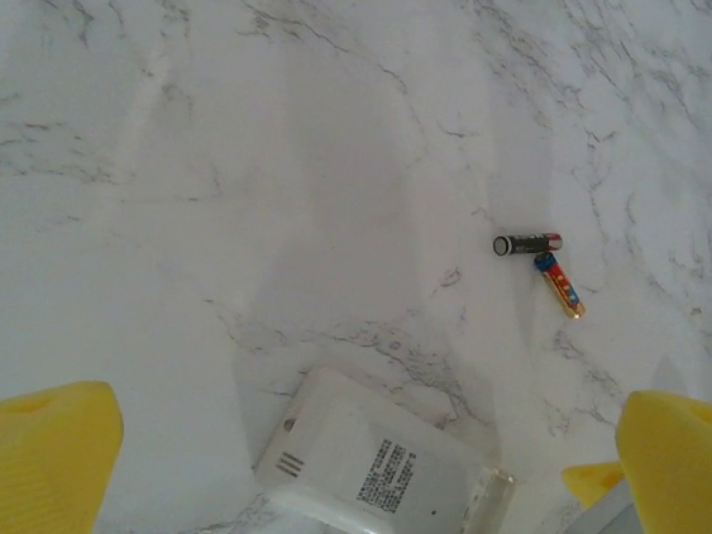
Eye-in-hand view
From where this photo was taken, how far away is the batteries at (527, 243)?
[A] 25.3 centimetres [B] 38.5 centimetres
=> A
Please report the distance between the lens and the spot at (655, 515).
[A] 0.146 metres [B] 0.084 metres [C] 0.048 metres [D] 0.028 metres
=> B
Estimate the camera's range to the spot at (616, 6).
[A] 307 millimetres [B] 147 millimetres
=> A
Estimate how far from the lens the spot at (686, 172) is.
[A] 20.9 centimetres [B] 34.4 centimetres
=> B
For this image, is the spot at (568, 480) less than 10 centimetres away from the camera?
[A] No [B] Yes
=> A
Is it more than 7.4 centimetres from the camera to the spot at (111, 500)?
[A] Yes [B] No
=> A
